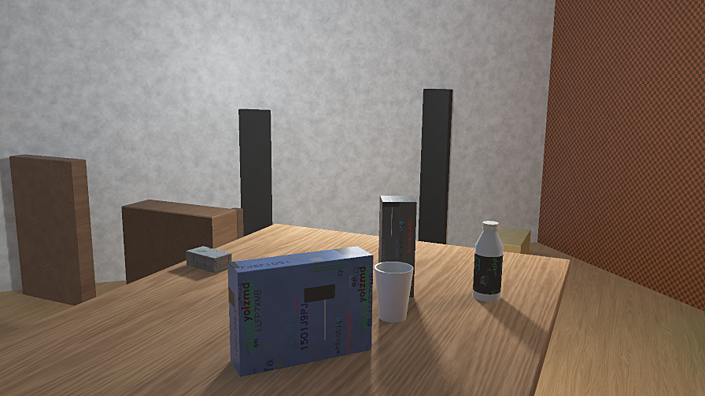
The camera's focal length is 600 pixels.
Query: Depth ordering question: the cup at column 393, row 290 in front of the box at column 299, row 308 relative to the camera?
Result: No.
Query: How far from the camera would you say the bottle at column 488, row 264 is?
Result: 1161mm.
Query: What distance is the surface at column 339, row 354 from the camera at?
Result: 935mm.
Query: Find the distance between the surface at column 492, row 255 and the camera.
Result: 1157mm.
